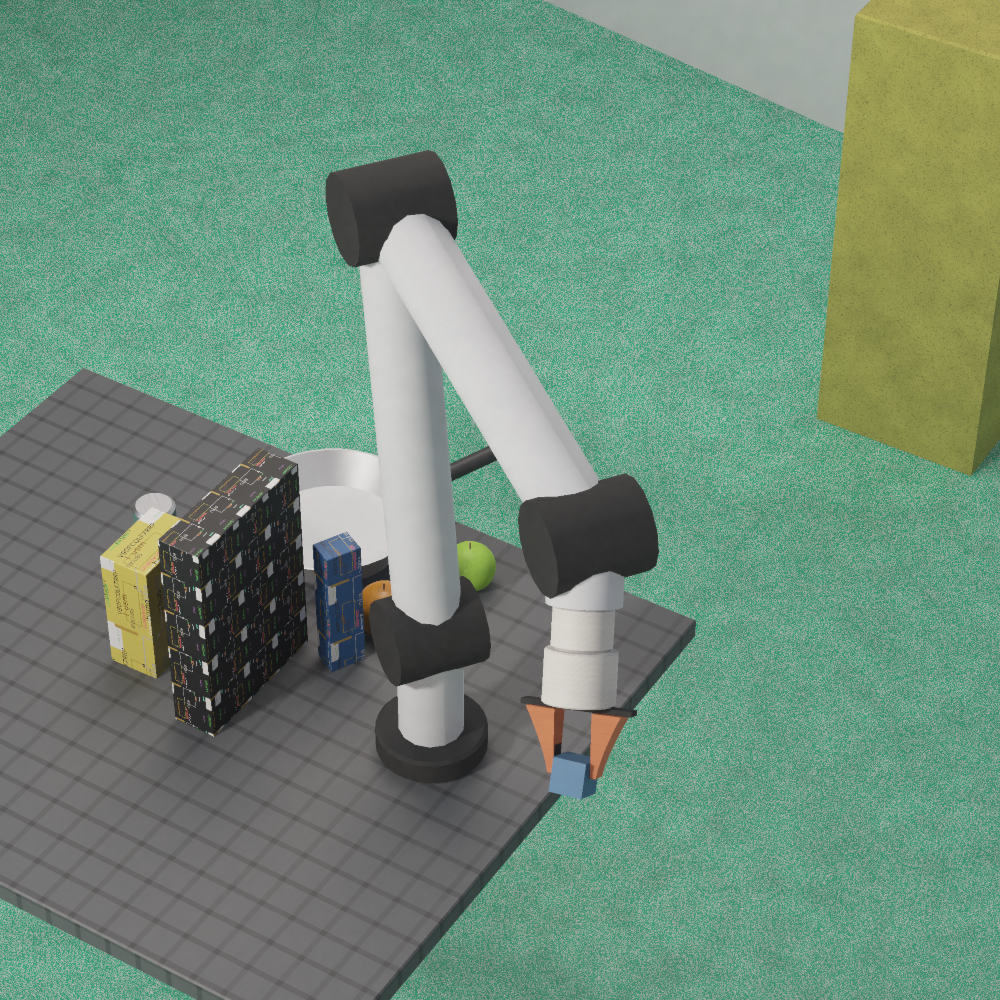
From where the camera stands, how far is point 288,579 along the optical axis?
3.40 m

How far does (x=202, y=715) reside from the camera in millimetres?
3365

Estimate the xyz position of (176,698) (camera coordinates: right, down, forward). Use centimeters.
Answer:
(-38.4, 23.5, 337.5)

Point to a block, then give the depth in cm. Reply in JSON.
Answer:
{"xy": [572, 776], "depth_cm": 285.8}

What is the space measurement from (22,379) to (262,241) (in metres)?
0.59

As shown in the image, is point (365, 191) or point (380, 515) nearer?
point (365, 191)

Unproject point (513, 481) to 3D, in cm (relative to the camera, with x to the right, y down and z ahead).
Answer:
(1.4, -1.9, 286.6)

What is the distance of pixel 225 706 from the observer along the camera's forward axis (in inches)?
132.91

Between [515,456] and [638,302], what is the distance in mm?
2435

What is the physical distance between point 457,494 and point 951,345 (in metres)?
0.86

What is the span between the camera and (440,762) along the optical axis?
3.30 meters

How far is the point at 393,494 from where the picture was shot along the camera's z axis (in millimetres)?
3119

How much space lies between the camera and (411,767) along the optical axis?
3305mm

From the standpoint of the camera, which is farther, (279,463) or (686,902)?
(686,902)

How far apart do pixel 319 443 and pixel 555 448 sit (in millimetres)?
2125

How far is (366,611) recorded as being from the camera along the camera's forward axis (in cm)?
347.2

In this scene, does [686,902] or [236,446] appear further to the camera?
[686,902]

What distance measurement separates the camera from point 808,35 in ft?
18.44
